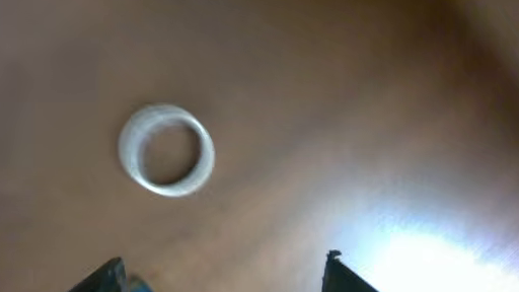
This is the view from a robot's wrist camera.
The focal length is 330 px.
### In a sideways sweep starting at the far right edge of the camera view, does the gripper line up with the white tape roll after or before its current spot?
after

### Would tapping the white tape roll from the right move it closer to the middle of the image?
no

